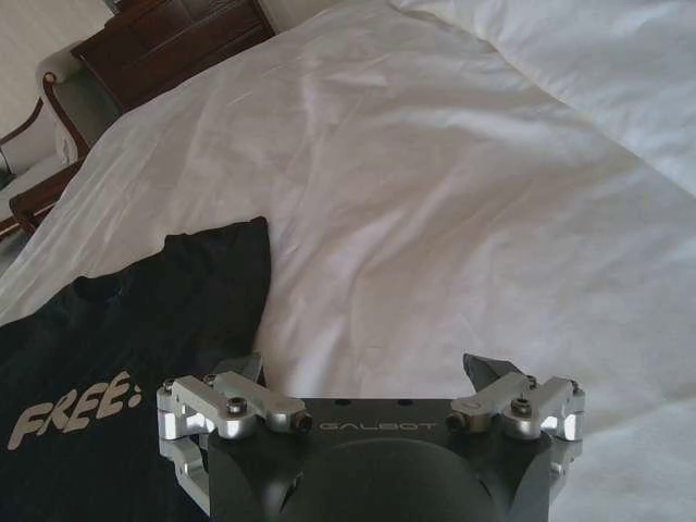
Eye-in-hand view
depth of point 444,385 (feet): 0.9
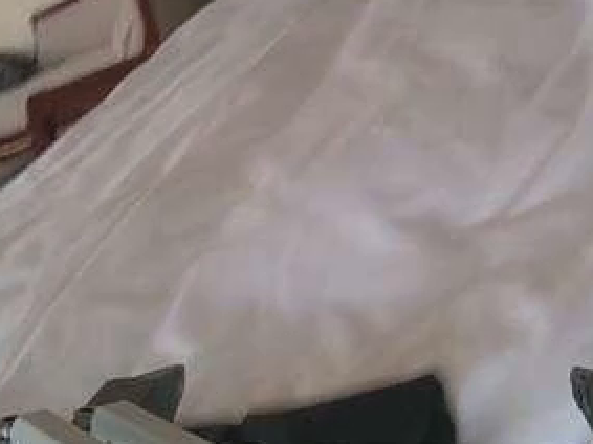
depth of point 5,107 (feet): 12.0
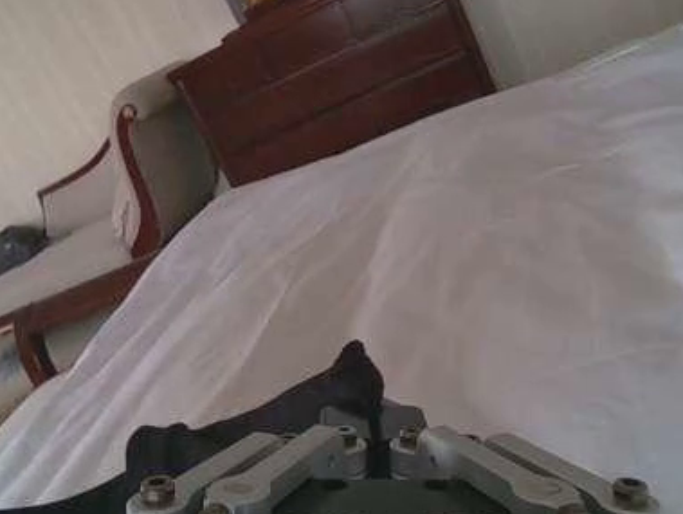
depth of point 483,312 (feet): 1.9
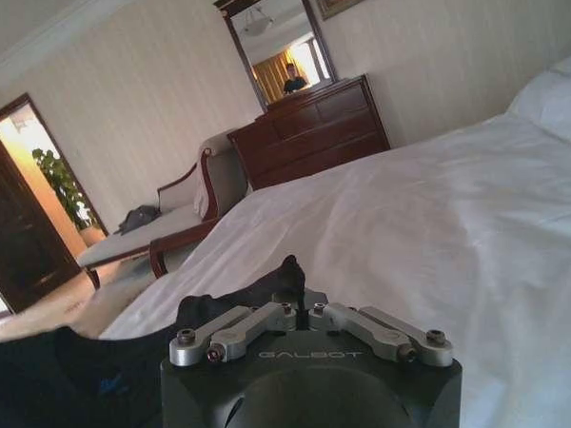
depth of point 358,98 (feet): 8.9
